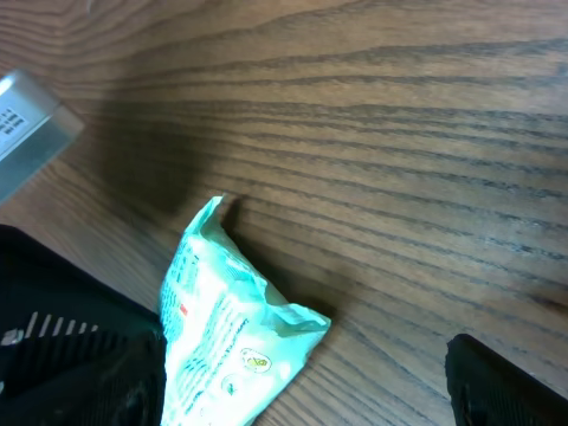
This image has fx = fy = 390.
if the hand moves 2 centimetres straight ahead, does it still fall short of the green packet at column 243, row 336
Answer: yes
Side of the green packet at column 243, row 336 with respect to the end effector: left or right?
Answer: left
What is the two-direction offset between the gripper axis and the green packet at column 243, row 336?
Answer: left by 2.6 centimetres and down by 2.8 centimetres
